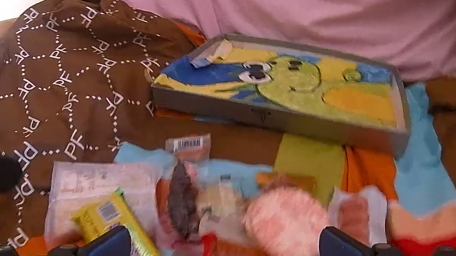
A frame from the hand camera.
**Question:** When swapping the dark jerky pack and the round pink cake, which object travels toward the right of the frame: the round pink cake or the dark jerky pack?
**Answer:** the dark jerky pack

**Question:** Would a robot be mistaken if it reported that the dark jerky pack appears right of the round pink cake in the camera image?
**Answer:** yes

